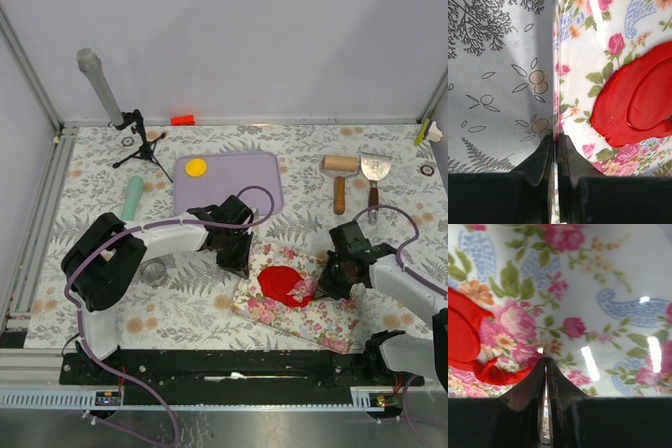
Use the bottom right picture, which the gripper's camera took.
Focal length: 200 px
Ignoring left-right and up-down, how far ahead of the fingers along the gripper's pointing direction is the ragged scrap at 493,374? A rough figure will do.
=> 1 cm.
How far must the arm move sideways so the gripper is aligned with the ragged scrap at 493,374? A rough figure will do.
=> Left: 5 cm.
